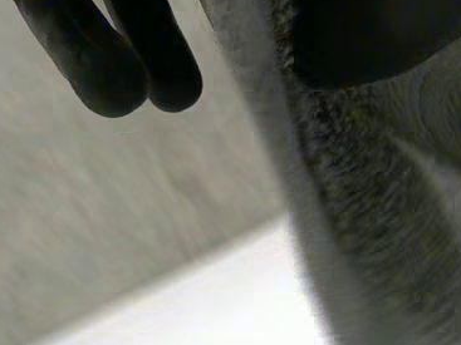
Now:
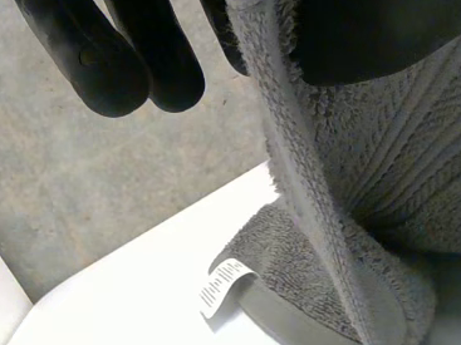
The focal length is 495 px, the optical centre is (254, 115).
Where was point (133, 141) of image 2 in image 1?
out of view
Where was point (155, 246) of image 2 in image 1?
out of view
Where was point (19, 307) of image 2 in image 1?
out of view
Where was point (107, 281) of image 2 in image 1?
out of view
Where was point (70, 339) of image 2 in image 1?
out of view
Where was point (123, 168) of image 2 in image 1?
out of view
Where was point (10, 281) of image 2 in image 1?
out of view
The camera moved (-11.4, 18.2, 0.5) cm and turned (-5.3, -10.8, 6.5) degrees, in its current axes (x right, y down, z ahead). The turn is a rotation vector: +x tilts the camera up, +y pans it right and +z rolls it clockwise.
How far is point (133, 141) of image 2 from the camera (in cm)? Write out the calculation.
Match in image 1: out of view, so can't triangulate
Depth by eye ≈ 66.1 cm
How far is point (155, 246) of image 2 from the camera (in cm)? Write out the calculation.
Match in image 1: out of view, so can't triangulate
Depth by eye ≈ 59.5 cm
